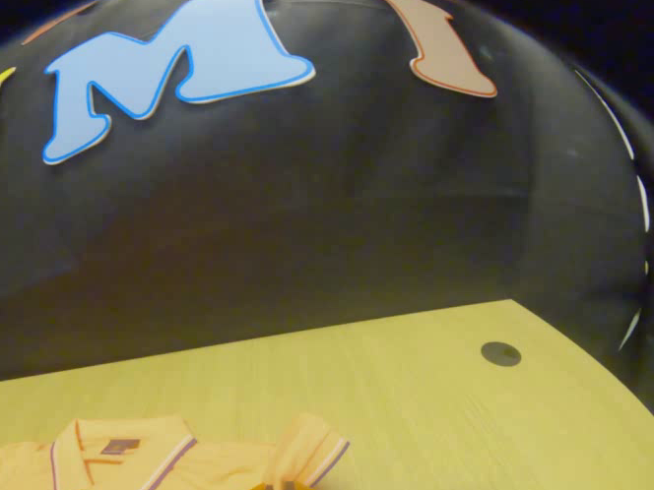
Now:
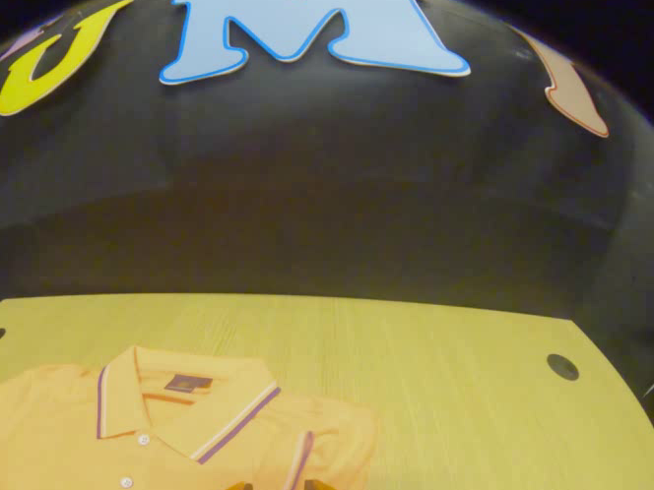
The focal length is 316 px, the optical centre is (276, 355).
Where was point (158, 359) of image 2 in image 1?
[94, 429]
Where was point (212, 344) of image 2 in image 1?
[141, 405]
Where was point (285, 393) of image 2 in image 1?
[199, 442]
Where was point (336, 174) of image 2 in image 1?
[214, 223]
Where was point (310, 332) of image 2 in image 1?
[227, 377]
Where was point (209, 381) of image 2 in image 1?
[137, 441]
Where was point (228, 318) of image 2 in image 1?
[154, 377]
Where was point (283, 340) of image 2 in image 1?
[201, 391]
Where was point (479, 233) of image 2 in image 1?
[376, 241]
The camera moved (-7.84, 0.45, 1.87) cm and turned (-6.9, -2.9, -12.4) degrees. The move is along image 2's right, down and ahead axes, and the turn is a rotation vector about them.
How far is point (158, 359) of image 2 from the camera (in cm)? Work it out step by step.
In image 1: (94, 429)
Lens distortion: too large to triangulate
Depth ≈ 31.0 cm
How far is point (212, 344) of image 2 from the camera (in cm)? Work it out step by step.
In image 1: (141, 405)
Lens distortion: too large to triangulate
Depth ≈ 33.6 cm
